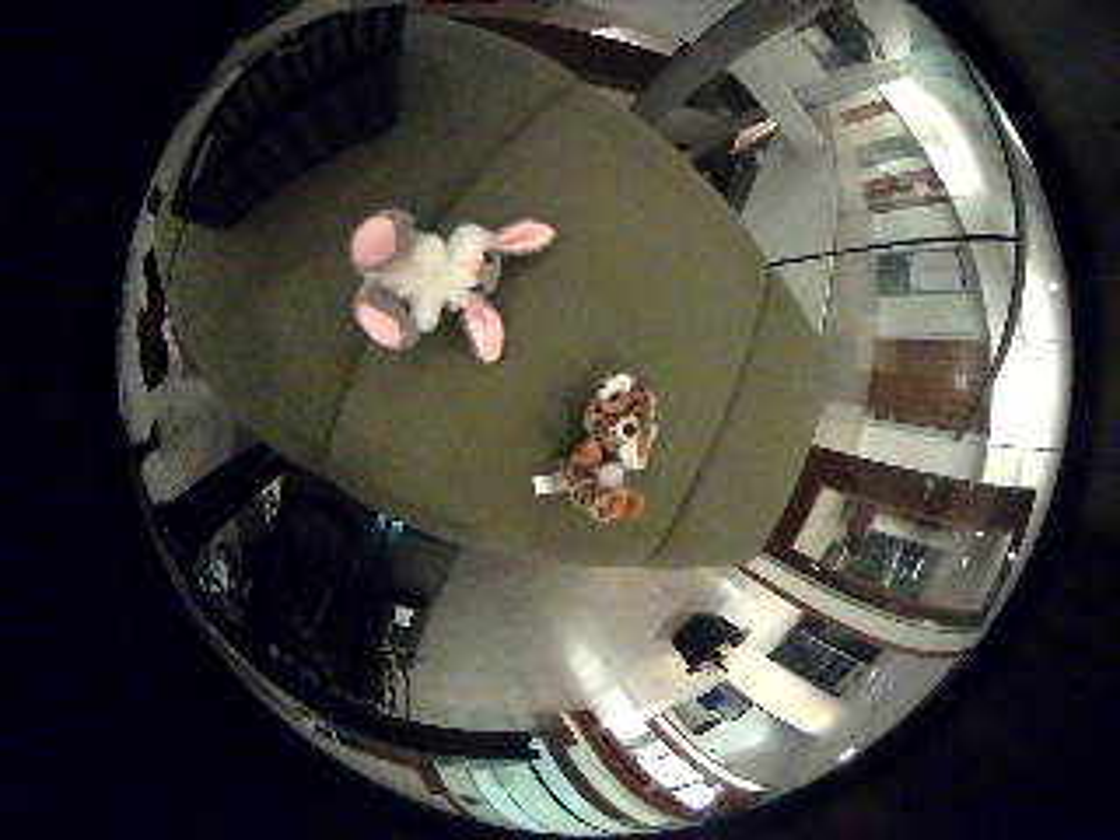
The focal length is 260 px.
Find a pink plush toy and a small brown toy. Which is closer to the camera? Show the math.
Pink plush toy: pixel (418, 271), depth ~ 20.1 cm
Small brown toy: pixel (621, 418), depth ~ 28.3 cm
Compare the depths: 20.1 < 28.3
Answer: pink plush toy
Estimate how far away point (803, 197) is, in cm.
253.6
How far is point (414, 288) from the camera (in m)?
0.209
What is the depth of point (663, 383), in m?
0.402
